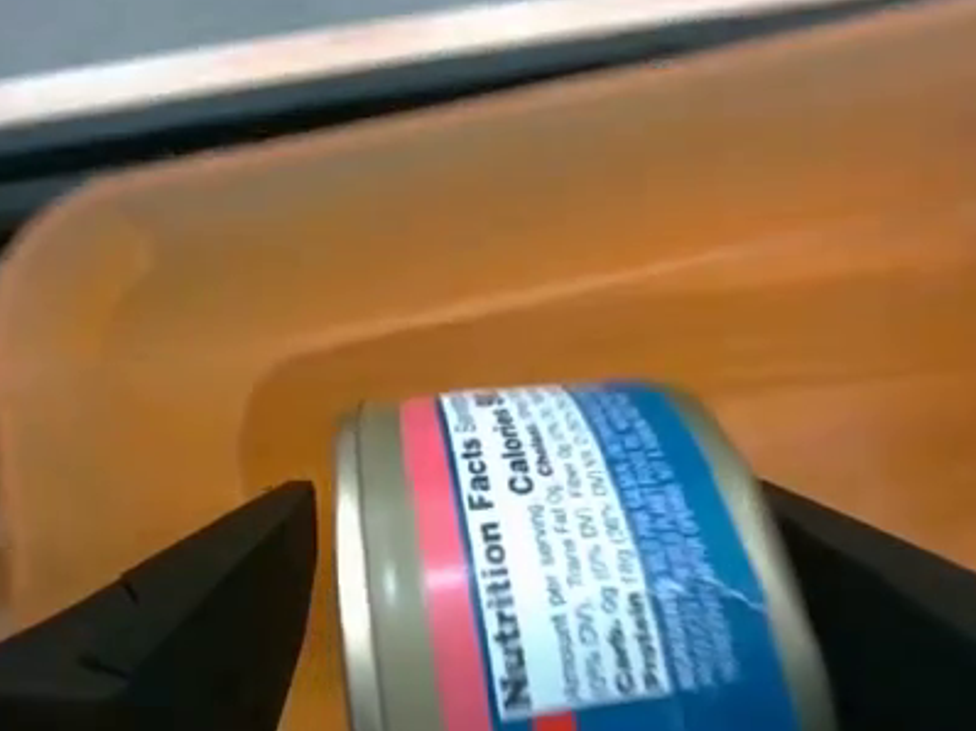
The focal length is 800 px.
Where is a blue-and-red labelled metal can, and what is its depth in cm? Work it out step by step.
Position in the image: (582, 656)
Opposite edges: (342, 609), (795, 589)
Apparent size = √((795 − 342)² + (609 − 589)²) = 453 px
Real size ≈ 4.4 cm
Distance = focal length × real size ÷ apparent size = 800 × 4.4 ÷ 453 = 7.8 cm
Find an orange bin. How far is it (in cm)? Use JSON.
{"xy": [854, 226], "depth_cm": 16.1}
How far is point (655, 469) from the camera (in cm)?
8.3
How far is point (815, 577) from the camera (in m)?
0.085
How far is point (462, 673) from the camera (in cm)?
7.3
